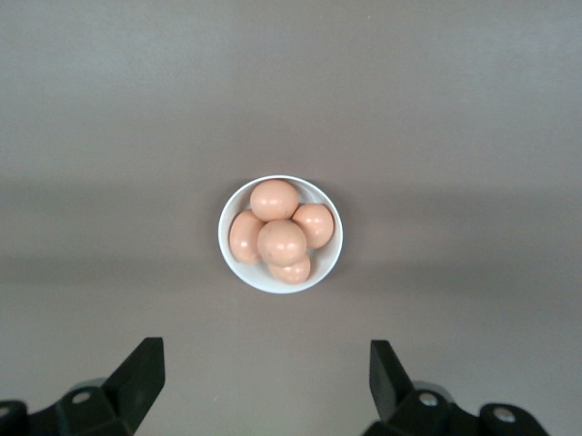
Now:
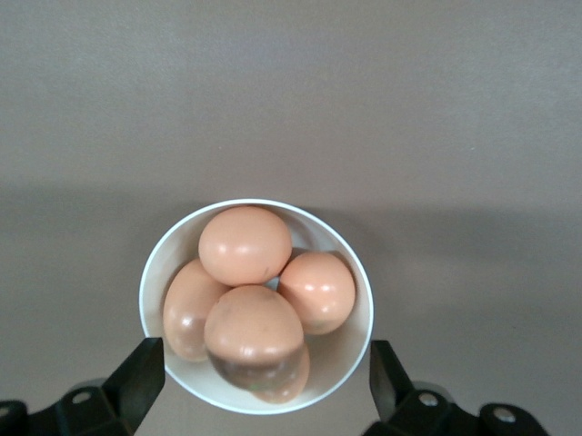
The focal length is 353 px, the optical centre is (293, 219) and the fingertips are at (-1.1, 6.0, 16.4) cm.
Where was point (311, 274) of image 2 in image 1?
[309, 213]
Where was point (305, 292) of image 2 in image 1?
[306, 223]
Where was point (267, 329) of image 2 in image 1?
[289, 235]
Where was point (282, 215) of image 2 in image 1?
[292, 184]
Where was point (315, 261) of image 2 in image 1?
[311, 207]
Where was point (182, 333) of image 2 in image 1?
[242, 250]
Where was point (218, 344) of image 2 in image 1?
[266, 247]
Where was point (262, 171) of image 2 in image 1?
[279, 160]
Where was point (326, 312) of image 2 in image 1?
[318, 233]
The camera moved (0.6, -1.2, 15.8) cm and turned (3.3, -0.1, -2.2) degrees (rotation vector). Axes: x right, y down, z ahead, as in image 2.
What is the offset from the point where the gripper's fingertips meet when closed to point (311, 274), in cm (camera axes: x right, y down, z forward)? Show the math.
In image 1: (309, 213)
Lens distortion: small
Without the rotation = (309, 213) rotated by (-3.3, 0.1, 2.2) degrees = (309, 234)
Shift in y = 234 - 274 = -40 px
Pixels from centre = 234 - 219 = 15 px
Depth = (focal length * move down - pixels from centre * move ahead) / shift = (353 * (-1.2) - 15 * 15.8) / (-40) = (-423.6 - 237) / (-40) = -660.6 / (-40) = 16.5 cm
Right of the camera = (x - centre x) * depth / focal length = (311 - 293) * 16.5 / 353 = 0.8 cm
Down from the camera = (y - centre y) * depth / focal length = (274 - 219) * 16.5 / 353 = 2.6 cm
Offset = (right, down, depth) - fingertips = (0.8, 2.6, 16.5) - (-1.1, 6.0, 16.4) = (1.9, -3.4, 0.1) cm
Between the fingers? no
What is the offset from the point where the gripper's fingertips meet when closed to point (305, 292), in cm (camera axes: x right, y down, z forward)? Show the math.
In image 1: (306, 223)
Lens distortion: small
Without the rotation = (306, 223) rotated by (-3.3, 0.1, 2.2) degrees = (306, 244)
Shift in y = 244 - 292 = -48 px
Pixels from centre = 244 - 219 = 25 px
Depth = (focal length * move down - pixels from centre * move ahead) / shift = (353 * (-1.2) - 25 * 15.8) / (-48) = (-423.6 - 395) / (-48) = -818.6 / (-48) = 17.1 cm
Right of the camera = (x - centre x) * depth / focal length = (305 - 293) * 17.1 / 353 = 0.6 cm
Down from the camera = (y - centre y) * depth / focal length = (292 - 219) * 17.1 / 353 = 3.5 cm
Offset = (right, down, depth) - fingertips = (0.6, 3.5, 17.1) - (-1.1, 6.0, 16.4) = (1.7, -2.5, 0.7) cm
Between the fingers? no
